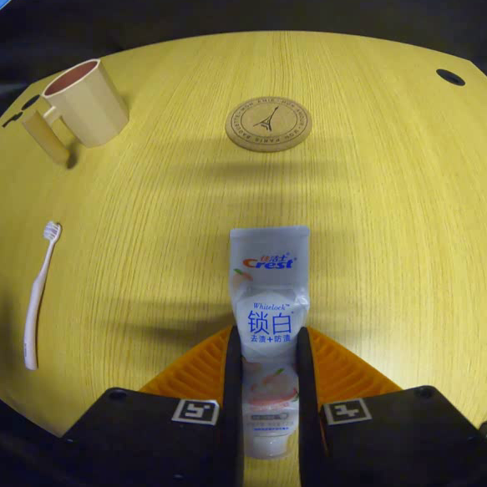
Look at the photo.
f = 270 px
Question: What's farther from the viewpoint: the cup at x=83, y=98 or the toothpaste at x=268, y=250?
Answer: The cup

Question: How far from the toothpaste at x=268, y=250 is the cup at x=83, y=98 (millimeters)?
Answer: 261mm

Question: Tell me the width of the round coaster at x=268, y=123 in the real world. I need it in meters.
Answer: 0.088m

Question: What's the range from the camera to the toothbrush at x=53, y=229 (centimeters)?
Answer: 20.8cm

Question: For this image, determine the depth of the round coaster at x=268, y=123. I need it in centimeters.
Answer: 26.4cm

